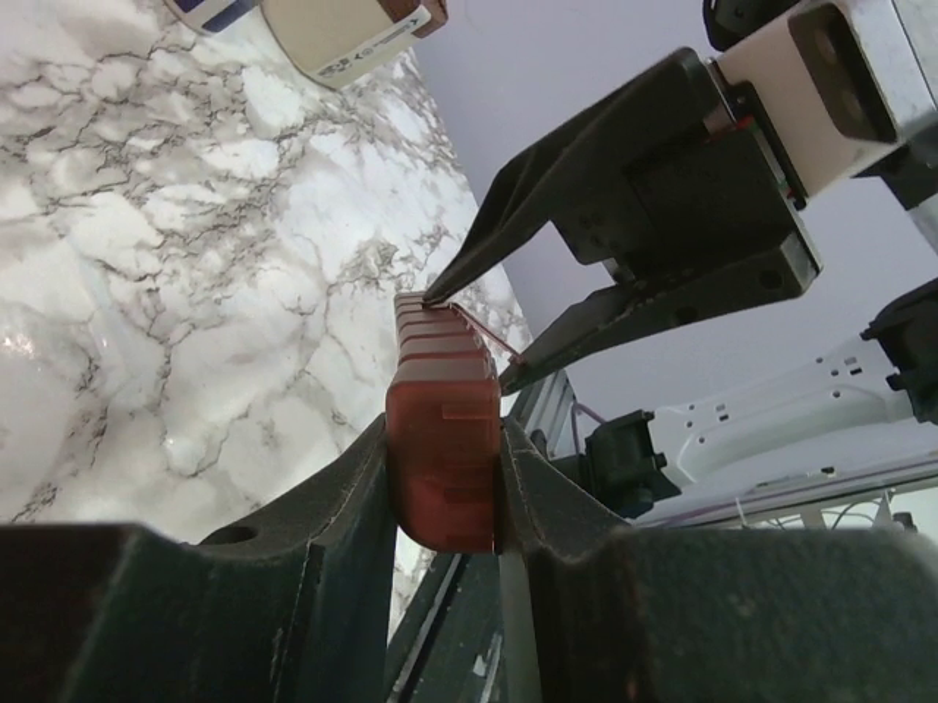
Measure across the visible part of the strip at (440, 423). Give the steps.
Actual span ≈ 2.3 cm
Opposite edges: (386, 423), (500, 423)
Apparent span = 500 - 386 = 114 px
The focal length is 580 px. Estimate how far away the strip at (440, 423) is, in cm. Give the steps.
Distance = focal length * actual span / apparent span = 580 * 2.3 / 114 = 11.7 cm
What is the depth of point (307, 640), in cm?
6.1
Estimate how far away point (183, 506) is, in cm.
23.9
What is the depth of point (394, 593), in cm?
35.0
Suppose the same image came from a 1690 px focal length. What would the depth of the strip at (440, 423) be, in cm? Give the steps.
Distance = focal length * actual span / apparent span = 1690 * 2.3 / 114 = 34.1 cm
